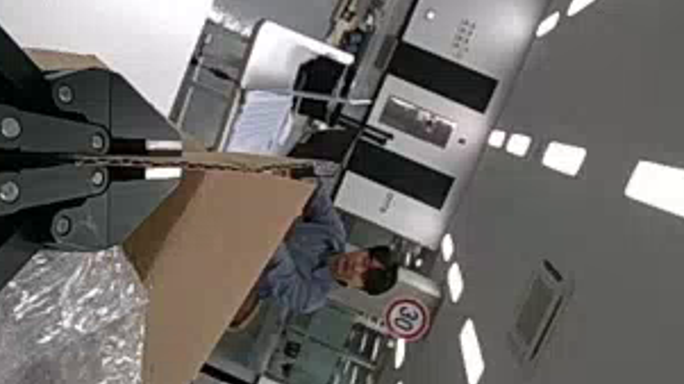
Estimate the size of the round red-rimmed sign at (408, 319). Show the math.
Real size ~ 43.1 cm
Edge pixels: (385, 319), (428, 319)
Apparent size = 428 - 385 = 43 px
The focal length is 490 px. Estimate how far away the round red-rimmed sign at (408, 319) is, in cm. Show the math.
Depth = focal length * real size / apparent size = 490 * 43.1 / 43 = 491.1 cm
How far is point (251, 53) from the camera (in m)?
1.04
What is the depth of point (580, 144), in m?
5.02
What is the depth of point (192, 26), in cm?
53.6
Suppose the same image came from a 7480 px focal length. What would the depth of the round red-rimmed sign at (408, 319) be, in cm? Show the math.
Depth = focal length * real size / apparent size = 7480 * 43.1 / 43 = 7497.4 cm
